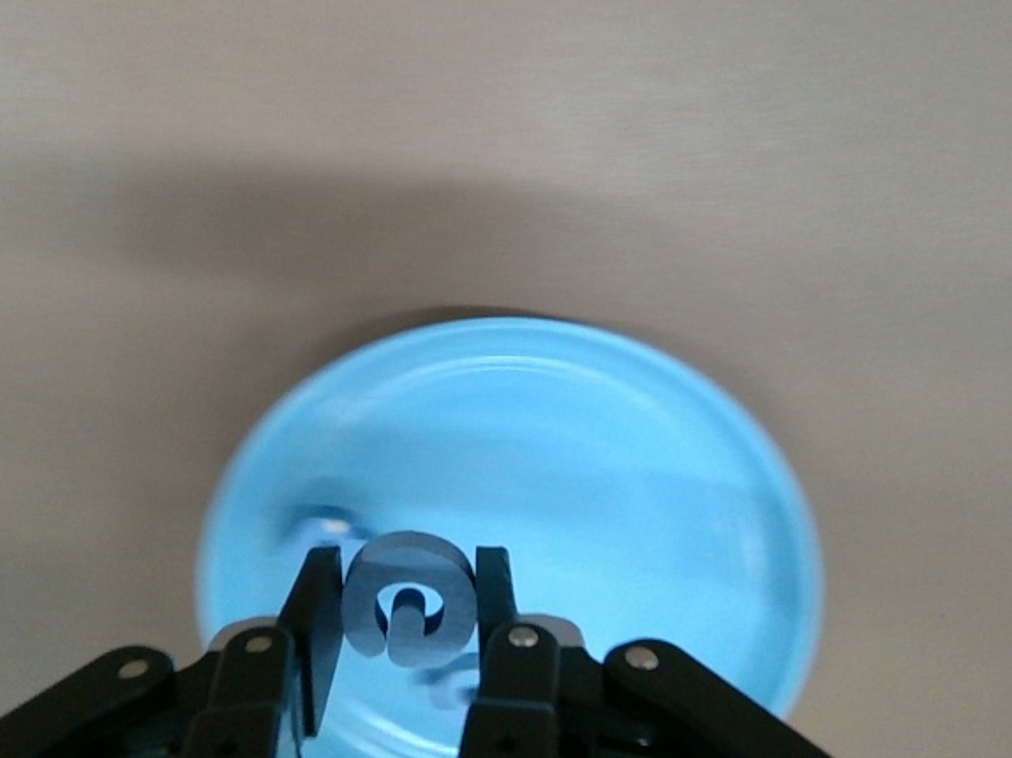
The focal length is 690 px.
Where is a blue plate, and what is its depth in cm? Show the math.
Pixel: (563, 445)
Opposite edges: (234, 459), (816, 536)
Size in pixels = √((816 - 234)² + (536 - 459)²) = 587 px
True size ≈ 18.1 cm
Distance from the camera = focal length · true size / size in pixels = 690 · 18.1 / 587 = 21.3 cm
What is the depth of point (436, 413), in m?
0.227
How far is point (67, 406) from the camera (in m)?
0.236
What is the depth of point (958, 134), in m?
0.204
